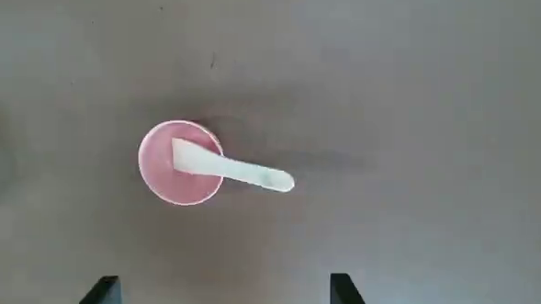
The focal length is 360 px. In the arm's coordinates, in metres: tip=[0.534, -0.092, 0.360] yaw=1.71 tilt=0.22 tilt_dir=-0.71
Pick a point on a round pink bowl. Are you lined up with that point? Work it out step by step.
Round pink bowl: pixel (178, 187)
Where the gripper would land: (285, 124)
Offset right in the image ~ -0.148 m
Offset up in the image ~ -0.086 m
Image right, in the arm's axes = (cos(yaw), sin(yaw)) = (cos(1.71), sin(1.71)) = (-0.139, 0.990)
Image up, in the arm's axes = (-sin(yaw), cos(yaw)) = (-0.990, -0.139)
Move = offset right * image right + offset up * image up = -0.148 * (-0.139, 0.990) + (-0.086) * (-0.990, -0.139) = (0.106, -0.135) m
Goal = tip + move = (0.534, -0.092) + (0.106, -0.135) = (0.640, -0.227) m
Distance to move = sqrt(0.106**2 + (-0.135)**2) = 0.172 m
Lined up (within 0.02 m)? 0.172 >= 0.02, so no
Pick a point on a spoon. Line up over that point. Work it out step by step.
Spoon: pixel (193, 159)
Where the gripper would land: (285, 124)
Offset right in the image ~ -0.125 m
Offset up in the image ~ -0.045 m
Image right, in the arm's axes = (cos(yaw), sin(yaw)) = (cos(1.71), sin(1.71)) = (-0.139, 0.990)
Image up, in the arm's axes = (-sin(yaw), cos(yaw)) = (-0.990, -0.139)
Move = offset right * image right + offset up * image up = -0.125 * (-0.139, 0.990) + (-0.045) * (-0.990, -0.139) = (0.062, -0.117) m
Goal = tip + move = (0.534, -0.092) + (0.062, -0.117) = (0.596, -0.209) m
Distance to move = sqrt(0.062**2 + (-0.117)**2) = 0.132 m
Already lined up (within 0.02 m)? 0.132 >= 0.02, so no
